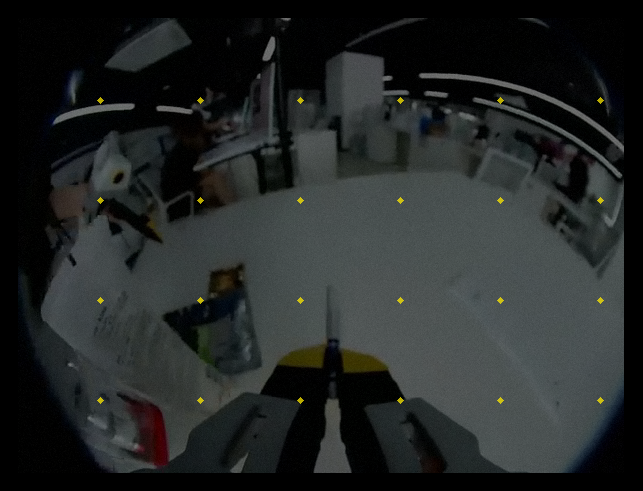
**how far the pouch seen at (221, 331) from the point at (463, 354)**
27.8cm

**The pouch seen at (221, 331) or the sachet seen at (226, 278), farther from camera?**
The sachet

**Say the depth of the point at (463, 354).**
16.8cm

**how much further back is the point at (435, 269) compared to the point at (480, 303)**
5.8cm

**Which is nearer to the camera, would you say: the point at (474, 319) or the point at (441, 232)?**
The point at (474, 319)

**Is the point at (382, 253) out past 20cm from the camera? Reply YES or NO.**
YES

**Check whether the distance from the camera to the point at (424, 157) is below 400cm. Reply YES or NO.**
YES

